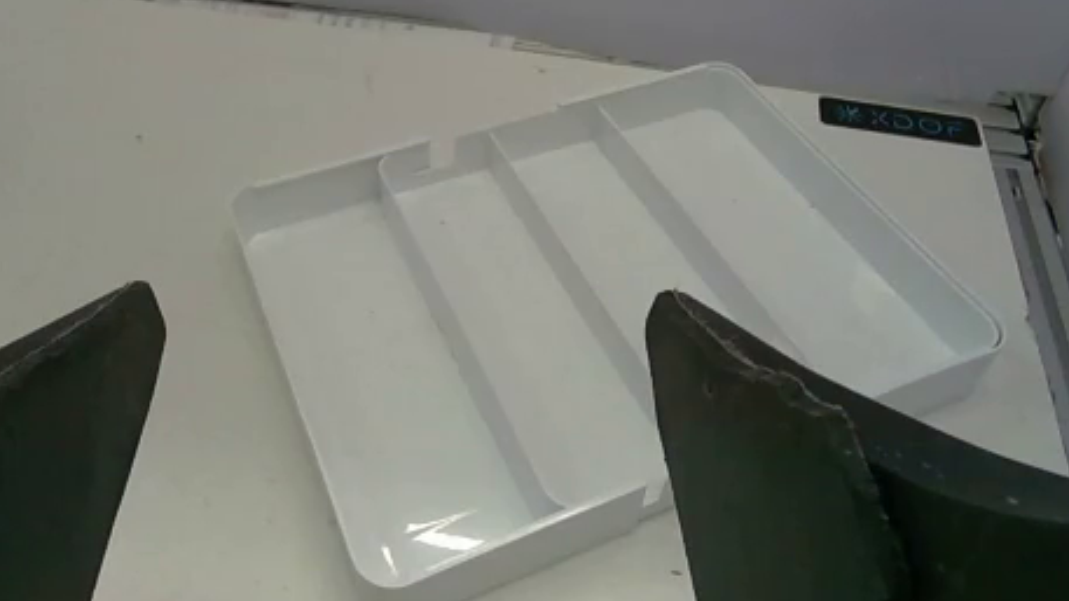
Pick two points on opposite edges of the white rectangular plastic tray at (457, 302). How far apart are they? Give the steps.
Actual size: about 36.1 cm
Edge pixels: (302, 413), (880, 210)
Size in pixels = sqrt((880 - 302)^2 + (413 - 210)^2) = 613 px
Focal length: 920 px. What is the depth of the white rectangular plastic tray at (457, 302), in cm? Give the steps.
Depth = focal length * actual size / size in pixels = 920 * 36.1 / 613 = 54.2 cm
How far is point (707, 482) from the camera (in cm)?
11.9
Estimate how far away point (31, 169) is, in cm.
64.0
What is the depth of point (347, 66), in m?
0.722
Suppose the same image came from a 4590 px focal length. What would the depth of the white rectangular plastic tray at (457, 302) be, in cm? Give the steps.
Depth = focal length * actual size / size in pixels = 4590 * 36.1 / 613 = 270.3 cm
